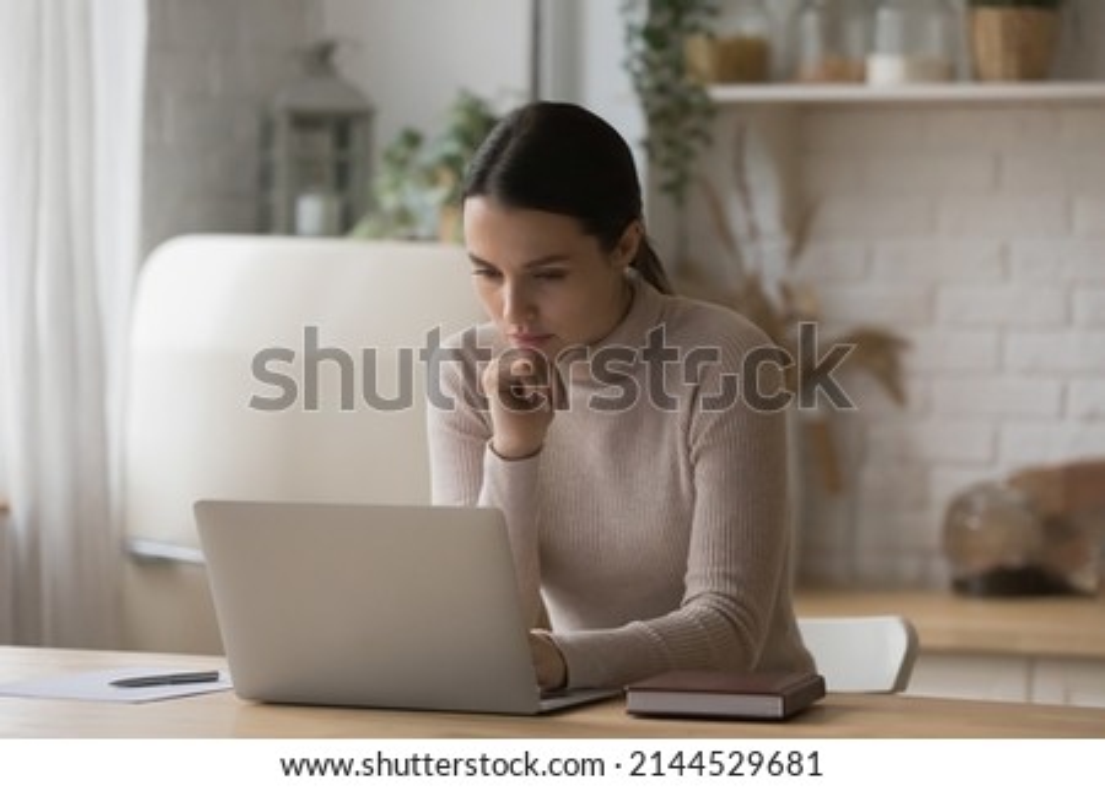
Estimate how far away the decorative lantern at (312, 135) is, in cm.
616.4
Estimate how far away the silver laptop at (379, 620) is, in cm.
304.6
